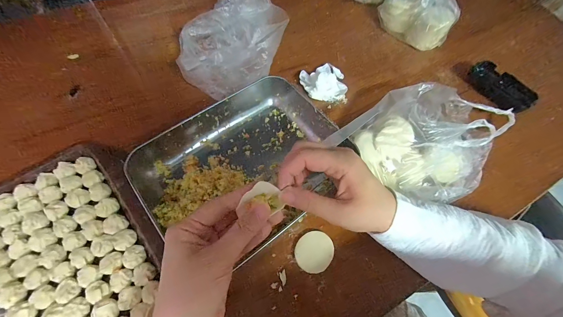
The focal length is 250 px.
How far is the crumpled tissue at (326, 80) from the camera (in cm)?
42.8
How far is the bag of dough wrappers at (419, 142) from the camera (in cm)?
37.1
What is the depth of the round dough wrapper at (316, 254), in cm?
30.6
